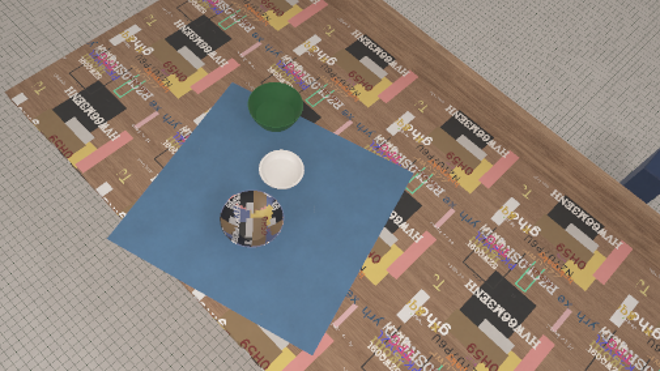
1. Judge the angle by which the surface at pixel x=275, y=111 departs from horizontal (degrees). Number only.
0
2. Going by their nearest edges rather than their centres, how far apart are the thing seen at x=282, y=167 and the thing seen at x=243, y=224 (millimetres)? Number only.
37
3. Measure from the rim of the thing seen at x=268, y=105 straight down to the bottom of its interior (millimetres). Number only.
39
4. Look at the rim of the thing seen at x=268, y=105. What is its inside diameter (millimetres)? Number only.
114
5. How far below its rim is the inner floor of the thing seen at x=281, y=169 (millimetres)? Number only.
15
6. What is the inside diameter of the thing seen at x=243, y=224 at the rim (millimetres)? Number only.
118
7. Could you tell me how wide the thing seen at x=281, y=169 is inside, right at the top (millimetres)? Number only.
84
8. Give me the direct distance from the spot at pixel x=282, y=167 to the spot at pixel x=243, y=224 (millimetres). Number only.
151
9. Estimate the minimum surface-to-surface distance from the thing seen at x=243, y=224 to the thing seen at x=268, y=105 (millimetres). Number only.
152
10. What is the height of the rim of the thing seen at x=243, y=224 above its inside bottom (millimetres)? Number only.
40
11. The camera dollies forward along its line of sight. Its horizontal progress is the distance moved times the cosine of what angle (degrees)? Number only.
61
